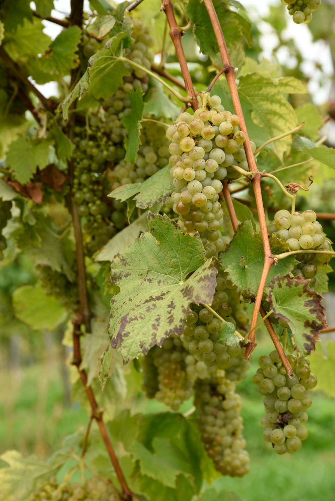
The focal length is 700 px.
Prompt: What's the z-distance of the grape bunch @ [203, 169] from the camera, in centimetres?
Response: The grape bunch @ [203, 169] sits about 63.6 cm away.

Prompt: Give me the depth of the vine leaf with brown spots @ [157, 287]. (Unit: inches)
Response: The vine leaf with brown spots @ [157, 287] sits about 24.7 in away.

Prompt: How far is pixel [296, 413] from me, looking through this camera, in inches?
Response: It's 24.7 in away.

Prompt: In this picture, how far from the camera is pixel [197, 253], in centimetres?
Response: 62.6 cm, roughly.

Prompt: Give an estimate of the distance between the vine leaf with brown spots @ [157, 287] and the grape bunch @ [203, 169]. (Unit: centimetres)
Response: I'd say 11.6 cm.

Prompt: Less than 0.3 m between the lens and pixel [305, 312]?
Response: no

